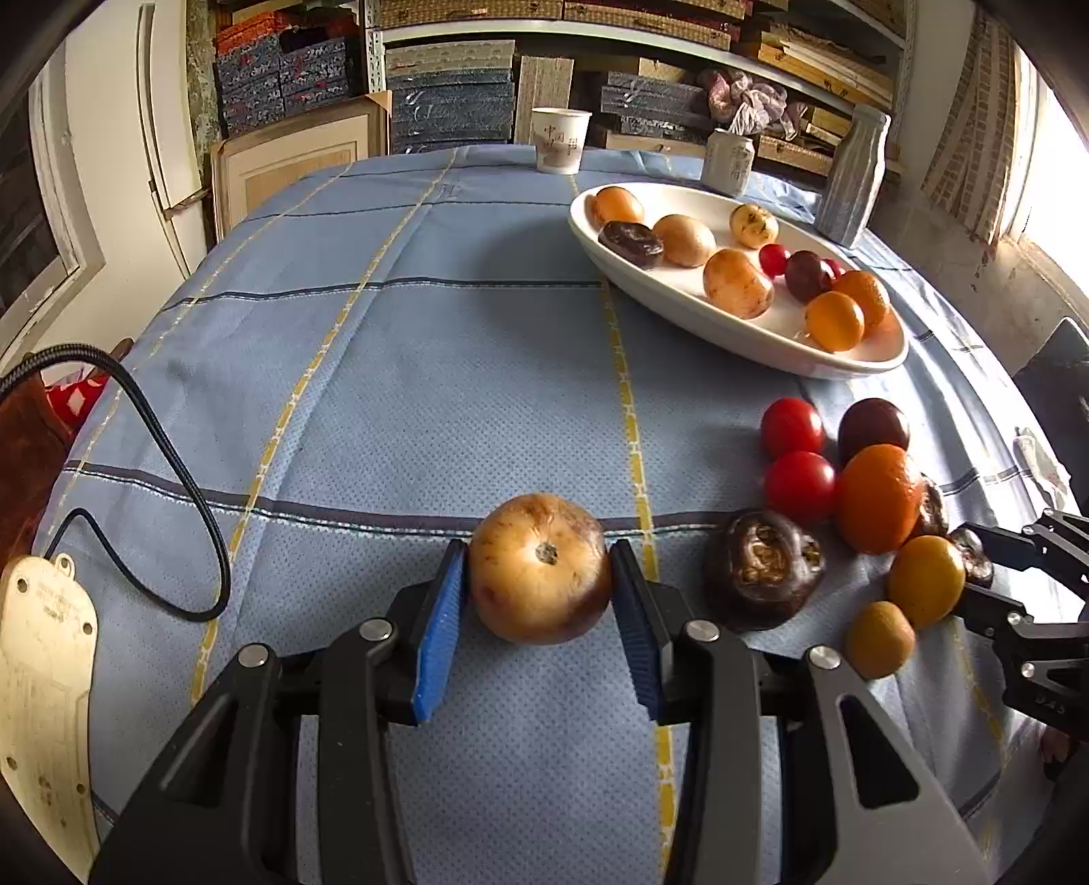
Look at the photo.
**Question:** Grasp planning: width of the tan round fruit at (540, 569)? (Unit: cm) Reply in plain English.
**Answer:** That'd be about 3.9 centimeters.

